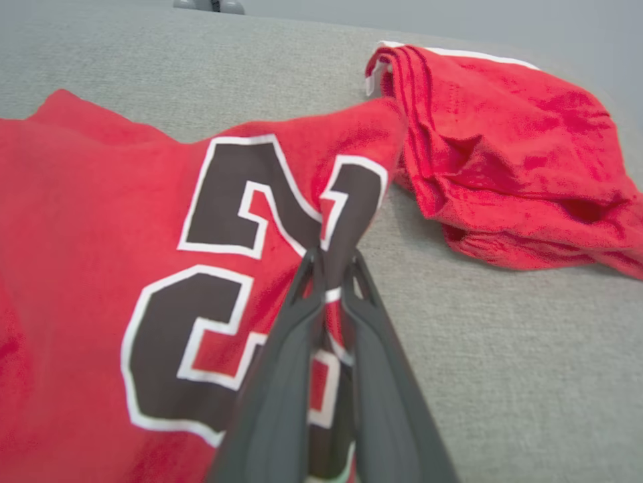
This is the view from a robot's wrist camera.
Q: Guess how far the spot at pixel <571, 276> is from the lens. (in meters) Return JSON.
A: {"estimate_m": 0.172}
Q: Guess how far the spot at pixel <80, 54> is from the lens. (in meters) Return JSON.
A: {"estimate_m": 0.241}
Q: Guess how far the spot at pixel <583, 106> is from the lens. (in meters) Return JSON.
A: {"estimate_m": 0.203}
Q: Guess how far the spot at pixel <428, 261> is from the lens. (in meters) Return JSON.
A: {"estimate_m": 0.167}
